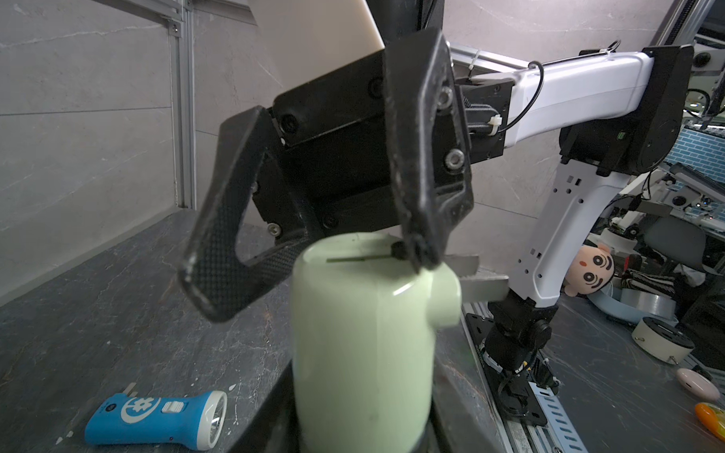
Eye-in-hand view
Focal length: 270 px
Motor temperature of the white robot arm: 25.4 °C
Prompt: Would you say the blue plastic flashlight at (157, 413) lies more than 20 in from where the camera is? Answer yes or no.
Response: No.

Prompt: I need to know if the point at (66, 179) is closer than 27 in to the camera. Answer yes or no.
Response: Yes.

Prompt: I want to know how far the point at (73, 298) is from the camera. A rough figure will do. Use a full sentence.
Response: The z-distance from the camera to the point at (73, 298) is 16 in.

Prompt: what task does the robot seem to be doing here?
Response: It seems to be handling a pale green object with its grippers above the table.

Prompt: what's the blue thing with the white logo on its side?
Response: It's a flashlight.

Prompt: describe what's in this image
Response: A white and black robot arm with a black gripper reaches over a dark grey surface around a pale green object, with a blue flashlight at lower left and assorted items at right.

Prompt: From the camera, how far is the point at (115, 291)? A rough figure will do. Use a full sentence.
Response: Relative to the camera, the point at (115, 291) sits at a depth of 17 in.

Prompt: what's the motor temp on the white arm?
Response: The white arm's motor temperature is 25.4 °C.

